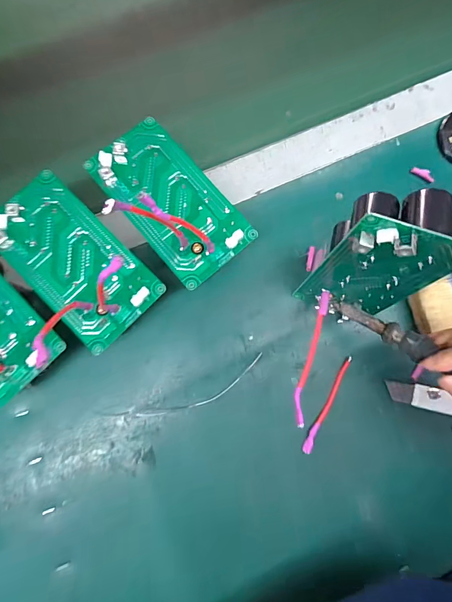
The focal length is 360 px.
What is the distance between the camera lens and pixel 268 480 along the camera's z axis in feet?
1.158

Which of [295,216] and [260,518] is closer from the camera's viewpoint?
[260,518]

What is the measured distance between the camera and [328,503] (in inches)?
13.58

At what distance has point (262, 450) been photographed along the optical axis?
1.167 feet

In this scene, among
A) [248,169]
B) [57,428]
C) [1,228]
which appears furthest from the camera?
[248,169]

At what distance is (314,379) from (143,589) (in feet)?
0.774

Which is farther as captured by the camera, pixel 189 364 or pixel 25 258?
pixel 189 364

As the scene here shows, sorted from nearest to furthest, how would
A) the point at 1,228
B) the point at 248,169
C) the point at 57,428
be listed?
the point at 1,228, the point at 57,428, the point at 248,169

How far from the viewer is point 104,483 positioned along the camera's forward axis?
13.03 inches

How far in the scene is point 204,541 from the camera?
1.119 ft

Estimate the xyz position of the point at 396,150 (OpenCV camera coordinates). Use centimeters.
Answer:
(19.0, -17.0, 39.4)

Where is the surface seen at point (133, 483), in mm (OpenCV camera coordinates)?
(-84, 162, 329)

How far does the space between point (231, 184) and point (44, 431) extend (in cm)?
30.5

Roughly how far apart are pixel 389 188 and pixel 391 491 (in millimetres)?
304

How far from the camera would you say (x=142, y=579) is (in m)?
0.323

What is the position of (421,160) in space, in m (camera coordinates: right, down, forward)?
(0.217, -0.157, 0.393)

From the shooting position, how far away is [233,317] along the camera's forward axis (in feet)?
1.197

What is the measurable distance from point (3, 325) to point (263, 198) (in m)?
0.275

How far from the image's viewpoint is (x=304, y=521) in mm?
343

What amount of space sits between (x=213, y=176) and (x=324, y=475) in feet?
1.039

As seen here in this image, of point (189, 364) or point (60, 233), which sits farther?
point (189, 364)

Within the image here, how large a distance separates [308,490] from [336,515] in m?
0.031

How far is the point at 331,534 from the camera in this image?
0.340 metres
